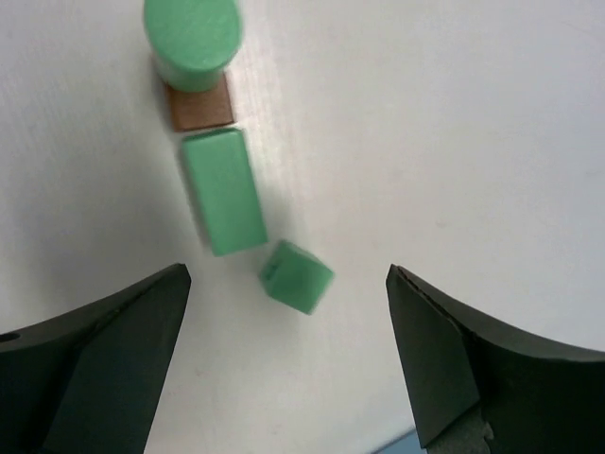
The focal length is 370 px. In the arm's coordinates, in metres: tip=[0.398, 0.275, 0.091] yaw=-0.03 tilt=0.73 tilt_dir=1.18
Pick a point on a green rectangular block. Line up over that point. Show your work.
Green rectangular block: at (224, 191)
Going straight down, the gripper lands at: (263, 244)
Error right in the image ≈ -0.019 m
Error up in the image ≈ 0.028 m
Image right, in the arm's axes = (cos(yaw), sin(yaw)) = (cos(-0.03), sin(-0.03)) = (1.000, -0.030)
Image up, in the arm's axes = (-sin(yaw), cos(yaw)) = (0.030, 1.000)
Move = error right × image right + error up × image up = -0.019 × (1.000, -0.030) + 0.028 × (0.030, 1.000) = (-0.018, 0.029) m
Target = tip + move = (0.398, 0.275) + (-0.018, 0.029) = (0.380, 0.304) m
Distance to move = √((-0.018)² + 0.029²) = 0.034 m
Lined up before moving (within 0.02 m)? 0.034 ≥ 0.02, so no
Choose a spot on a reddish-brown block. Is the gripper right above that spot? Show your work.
Reddish-brown block: at (200, 106)
Going straight down, the gripper lands at: (263, 244)
Error right in the image ≈ -0.028 m
Error up in the image ≈ 0.068 m
Image right, in the arm's axes = (cos(yaw), sin(yaw)) = (cos(-0.03), sin(-0.03)) = (1.000, -0.030)
Image up, in the arm's axes = (-sin(yaw), cos(yaw)) = (0.030, 1.000)
Move = error right × image right + error up × image up = -0.028 × (1.000, -0.030) + 0.068 × (0.030, 1.000) = (-0.026, 0.069) m
Target = tip + move = (0.398, 0.275) + (-0.026, 0.069) = (0.372, 0.344) m
Distance to move = √((-0.026)² + 0.069²) = 0.074 m
Lined up (within 0.02 m)? 0.074 ≥ 0.02, so no
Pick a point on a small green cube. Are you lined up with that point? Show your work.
Small green cube: at (296, 276)
Going straight down, the gripper lands at: (263, 244)
Error right in the image ≈ 0.019 m
Error up in the image ≈ -0.020 m
Image right, in the arm's axes = (cos(yaw), sin(yaw)) = (cos(-0.03), sin(-0.03)) = (1.000, -0.030)
Image up, in the arm's axes = (-sin(yaw), cos(yaw)) = (0.030, 1.000)
Move = error right × image right + error up × image up = 0.019 × (1.000, -0.030) + (-0.020) × (0.030, 1.000) = (0.018, -0.021) m
Target = tip + move = (0.398, 0.275) + (0.018, -0.021) = (0.416, 0.254) m
Distance to move = √(0.018² + (-0.021)²) = 0.028 m
Lined up (within 0.02 m)? 0.028 ≥ 0.02, so no
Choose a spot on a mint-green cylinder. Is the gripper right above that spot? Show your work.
Mint-green cylinder: at (192, 38)
Going straight down, the gripper lands at: (263, 244)
Error right in the image ≈ -0.032 m
Error up in the image ≈ 0.081 m
Image right, in the arm's axes = (cos(yaw), sin(yaw)) = (cos(-0.03), sin(-0.03)) = (1.000, -0.030)
Image up, in the arm's axes = (-sin(yaw), cos(yaw)) = (0.030, 1.000)
Move = error right × image right + error up × image up = -0.032 × (1.000, -0.030) + 0.081 × (0.030, 1.000) = (-0.030, 0.082) m
Target = tip + move = (0.398, 0.275) + (-0.030, 0.082) = (0.368, 0.357) m
Distance to move = √((-0.030)² + 0.082²) = 0.087 m
Lined up (within 0.02 m)? 0.087 ≥ 0.02, so no
